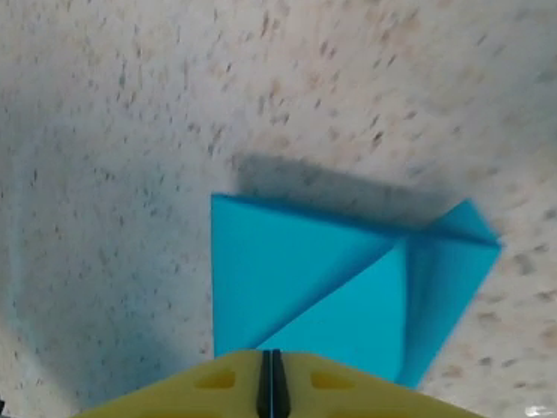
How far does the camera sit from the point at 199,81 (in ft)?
0.616

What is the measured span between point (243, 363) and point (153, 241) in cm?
13.8

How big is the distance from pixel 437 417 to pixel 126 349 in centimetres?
18.9

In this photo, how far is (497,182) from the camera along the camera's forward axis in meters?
0.129

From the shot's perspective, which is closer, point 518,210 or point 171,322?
point 518,210

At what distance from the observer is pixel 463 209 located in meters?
0.135

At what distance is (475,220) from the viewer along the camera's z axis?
5.27 inches

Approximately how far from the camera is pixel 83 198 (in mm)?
247

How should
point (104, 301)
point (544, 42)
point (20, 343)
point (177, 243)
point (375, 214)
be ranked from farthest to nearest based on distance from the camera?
point (20, 343), point (104, 301), point (177, 243), point (375, 214), point (544, 42)

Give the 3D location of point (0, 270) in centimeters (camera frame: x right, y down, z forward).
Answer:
(-14.9, 3.3, 31.4)

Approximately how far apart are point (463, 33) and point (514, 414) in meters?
0.085

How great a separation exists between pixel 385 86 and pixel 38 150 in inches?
7.33

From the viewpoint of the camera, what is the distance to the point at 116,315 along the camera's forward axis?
0.791 feet

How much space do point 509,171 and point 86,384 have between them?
0.699 ft

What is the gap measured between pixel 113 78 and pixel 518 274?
16.1 centimetres

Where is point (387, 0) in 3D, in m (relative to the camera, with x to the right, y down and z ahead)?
(0.026, -0.051, 0.140)

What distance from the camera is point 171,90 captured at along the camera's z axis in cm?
19.8

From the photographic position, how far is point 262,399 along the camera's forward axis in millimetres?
77

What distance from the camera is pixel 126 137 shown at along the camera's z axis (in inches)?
8.65

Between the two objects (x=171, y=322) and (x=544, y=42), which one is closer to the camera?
(x=544, y=42)

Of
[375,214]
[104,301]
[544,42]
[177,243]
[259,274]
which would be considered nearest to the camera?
[544,42]

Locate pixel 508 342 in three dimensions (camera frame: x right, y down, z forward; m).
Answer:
(0.051, 0.029, 0.133)

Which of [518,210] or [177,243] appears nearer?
[518,210]
